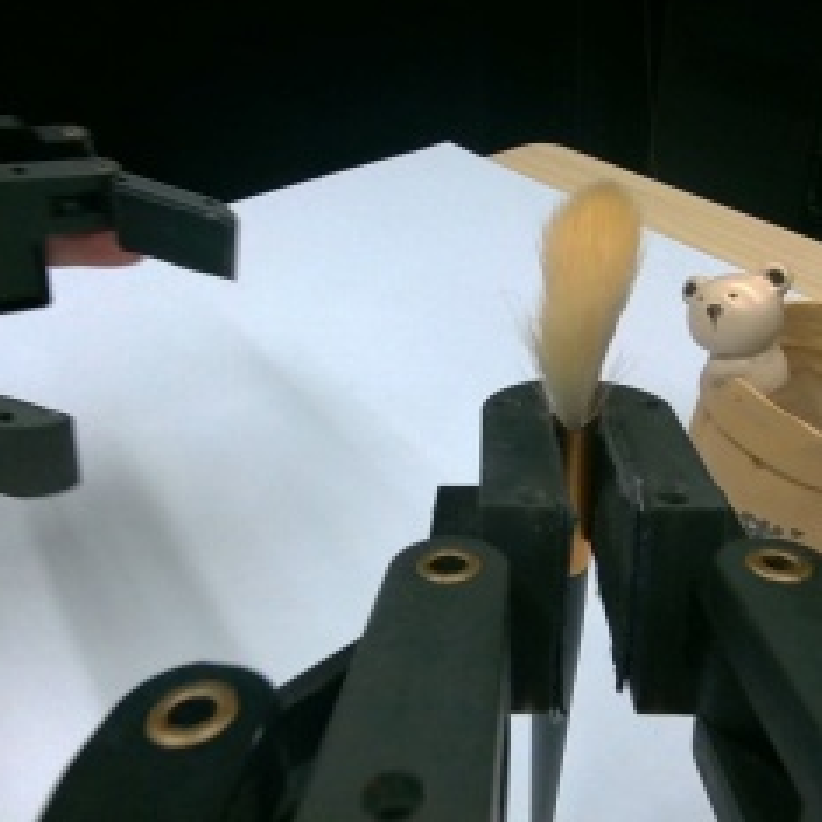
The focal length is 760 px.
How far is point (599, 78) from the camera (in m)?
1.489
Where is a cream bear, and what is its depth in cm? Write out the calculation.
Pixel: (736, 302)
Opposite edges: (736, 274), (736, 376)
Apparent span = 376 - 274 = 102 px
Actual span ≈ 2.9 cm
Depth = focal length · actual span / apparent span = 760 · 2.9 / 102 = 21.6 cm
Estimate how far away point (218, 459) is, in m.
0.320
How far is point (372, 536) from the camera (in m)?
0.282
